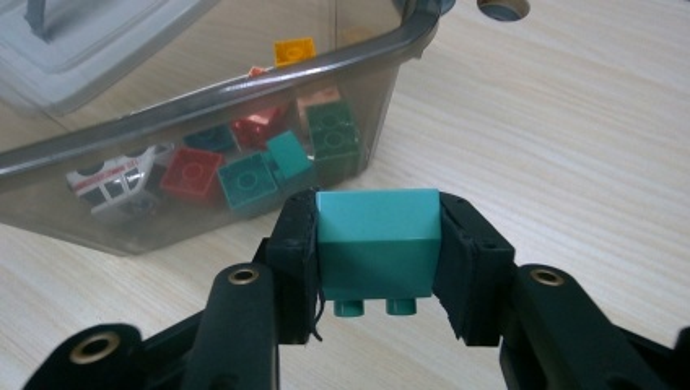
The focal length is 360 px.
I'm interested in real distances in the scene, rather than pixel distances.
From the point at [148, 355] to the point at [545, 163] it is 27.2 centimeters.
The range from the camera to the point at [140, 103] is 29.4 centimeters.
Looking through the camera, the point at [57, 155] is about 11.7 centimeters away.
The point at [415, 202] sits 9.2 centimeters from the camera.
Seen from the camera, the point at [617, 281] lies at a depth of 21.8 centimeters.
Looking through the camera, the point at [658, 319] is about 20.8 centimeters away.
